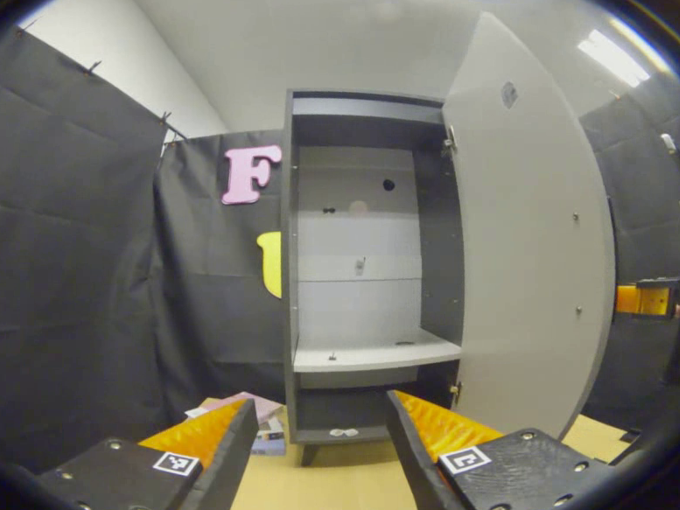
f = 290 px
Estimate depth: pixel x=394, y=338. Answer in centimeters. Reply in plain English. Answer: Relative to the camera, pixel x=394, y=338 sits at a depth of 77.7 cm.
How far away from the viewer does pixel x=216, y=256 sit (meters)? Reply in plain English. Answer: From the viewpoint of this photo, pixel x=216, y=256 is 1.134 m away.
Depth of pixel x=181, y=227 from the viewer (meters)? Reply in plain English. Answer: From where the picture was taken, pixel x=181, y=227 is about 1.128 m away.
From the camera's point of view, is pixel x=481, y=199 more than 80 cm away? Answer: No
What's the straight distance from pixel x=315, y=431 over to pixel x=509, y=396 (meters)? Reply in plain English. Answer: Pixel x=315, y=431 and pixel x=509, y=396 are 0.439 m apart.
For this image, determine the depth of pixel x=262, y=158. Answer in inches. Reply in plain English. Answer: In this image, the depth of pixel x=262, y=158 is roughly 49.2 in.
